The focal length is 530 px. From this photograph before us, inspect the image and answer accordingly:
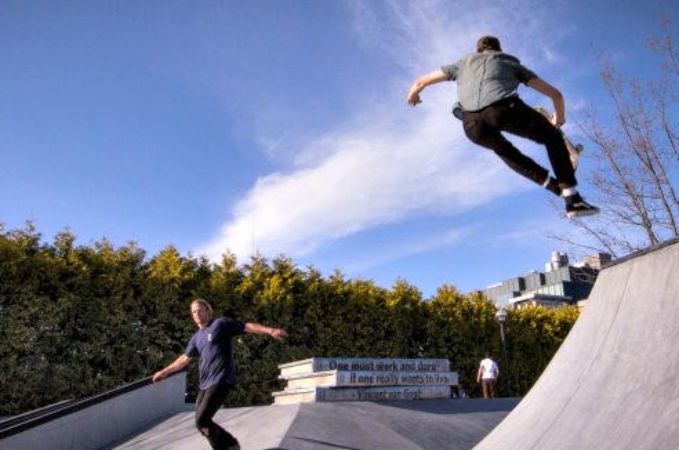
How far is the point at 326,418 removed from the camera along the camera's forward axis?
25.2ft

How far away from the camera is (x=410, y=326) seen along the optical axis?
16.6 meters

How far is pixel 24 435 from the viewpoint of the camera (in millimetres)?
7414

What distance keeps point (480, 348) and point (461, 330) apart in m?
1.14

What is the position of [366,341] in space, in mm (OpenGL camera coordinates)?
(759, -3437, -15637)

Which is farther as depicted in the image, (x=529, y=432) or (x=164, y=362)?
(x=164, y=362)

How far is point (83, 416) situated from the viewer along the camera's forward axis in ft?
28.0

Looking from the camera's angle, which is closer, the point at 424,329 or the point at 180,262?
the point at 180,262

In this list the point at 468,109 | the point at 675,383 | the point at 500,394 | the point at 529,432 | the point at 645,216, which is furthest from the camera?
the point at 500,394

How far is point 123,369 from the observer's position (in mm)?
11935

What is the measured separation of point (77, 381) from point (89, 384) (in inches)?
10.0

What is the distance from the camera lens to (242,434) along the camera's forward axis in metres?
7.47

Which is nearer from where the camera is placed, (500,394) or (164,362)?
(164,362)

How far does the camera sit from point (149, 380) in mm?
9881

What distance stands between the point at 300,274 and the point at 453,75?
37.7 feet

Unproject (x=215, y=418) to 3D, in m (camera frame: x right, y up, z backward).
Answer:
(-2.12, -3.31, -8.92)

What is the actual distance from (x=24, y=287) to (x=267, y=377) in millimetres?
6031

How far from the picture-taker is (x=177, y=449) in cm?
726

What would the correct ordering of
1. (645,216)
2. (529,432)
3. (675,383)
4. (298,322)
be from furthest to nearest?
(298,322), (645,216), (529,432), (675,383)

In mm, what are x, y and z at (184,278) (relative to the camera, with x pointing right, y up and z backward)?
(-3893, -1336, -13116)

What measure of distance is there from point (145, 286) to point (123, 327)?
43.2 inches

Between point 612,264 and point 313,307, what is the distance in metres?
12.3

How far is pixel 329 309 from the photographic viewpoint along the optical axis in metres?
15.3
